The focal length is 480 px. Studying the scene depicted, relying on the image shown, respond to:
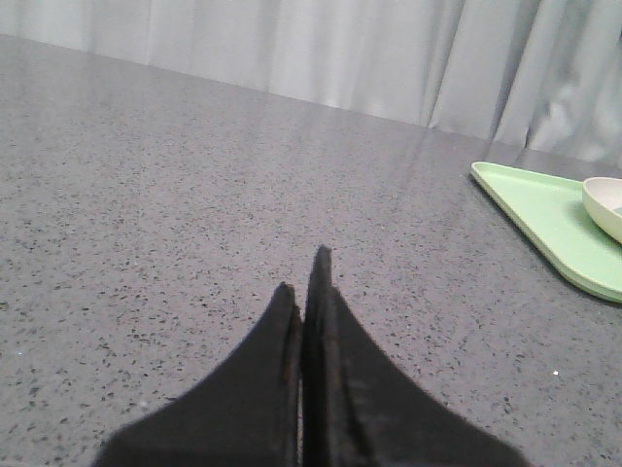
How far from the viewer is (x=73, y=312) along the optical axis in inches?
8.56

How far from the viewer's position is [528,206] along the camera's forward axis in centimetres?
48.7

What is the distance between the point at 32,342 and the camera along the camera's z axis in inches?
7.75

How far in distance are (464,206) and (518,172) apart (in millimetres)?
162

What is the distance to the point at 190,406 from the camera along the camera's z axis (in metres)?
0.066

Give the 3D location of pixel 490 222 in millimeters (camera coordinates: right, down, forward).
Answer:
(161, 9, 432)

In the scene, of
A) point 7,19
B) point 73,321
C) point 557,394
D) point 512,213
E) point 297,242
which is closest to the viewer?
point 73,321

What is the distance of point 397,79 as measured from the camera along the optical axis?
73.3 centimetres

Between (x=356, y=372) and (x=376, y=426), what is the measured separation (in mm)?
16

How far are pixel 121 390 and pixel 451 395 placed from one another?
143mm

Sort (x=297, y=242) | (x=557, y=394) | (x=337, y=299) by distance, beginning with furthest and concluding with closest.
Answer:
(x=297, y=242), (x=557, y=394), (x=337, y=299)

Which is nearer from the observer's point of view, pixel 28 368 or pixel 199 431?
pixel 199 431

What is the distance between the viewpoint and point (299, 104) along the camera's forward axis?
2.324 feet

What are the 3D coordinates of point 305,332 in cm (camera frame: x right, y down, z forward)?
(-0.2, 2.9, 11.7)

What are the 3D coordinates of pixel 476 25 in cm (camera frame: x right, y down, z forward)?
(23.8, -26.8, 69.2)

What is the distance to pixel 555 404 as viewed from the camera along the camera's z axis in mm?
232

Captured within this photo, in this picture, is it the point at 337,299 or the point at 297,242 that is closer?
the point at 337,299

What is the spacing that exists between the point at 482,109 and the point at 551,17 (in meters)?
0.154

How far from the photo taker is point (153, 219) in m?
0.309

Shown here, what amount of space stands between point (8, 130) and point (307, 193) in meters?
0.245

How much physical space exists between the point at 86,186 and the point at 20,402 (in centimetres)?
18.7

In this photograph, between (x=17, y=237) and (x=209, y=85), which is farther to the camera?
(x=209, y=85)

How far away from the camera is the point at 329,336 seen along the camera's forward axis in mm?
92
